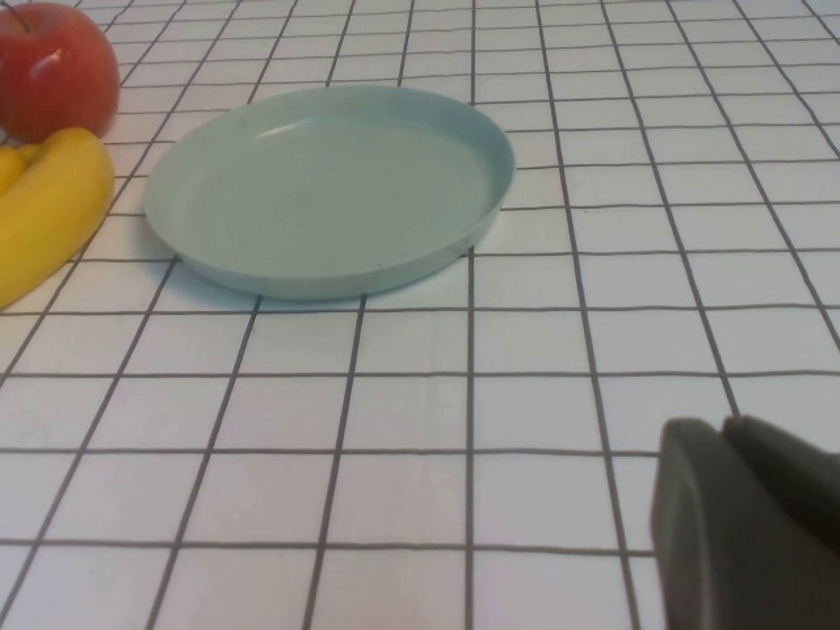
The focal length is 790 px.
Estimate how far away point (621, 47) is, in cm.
54.5
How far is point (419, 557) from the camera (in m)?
0.254
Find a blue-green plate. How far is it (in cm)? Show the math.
Pixel: (328, 183)
Endpoints: (143, 207), (512, 180)
Apparent size = √((512 − 143)² + (207 − 180)²) = 370 px
Physical size ≈ 18.2 cm
Depth = focal length × physical size / apparent size = 790 × 18.2 / 370 = 38.9 cm
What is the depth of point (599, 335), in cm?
32.8
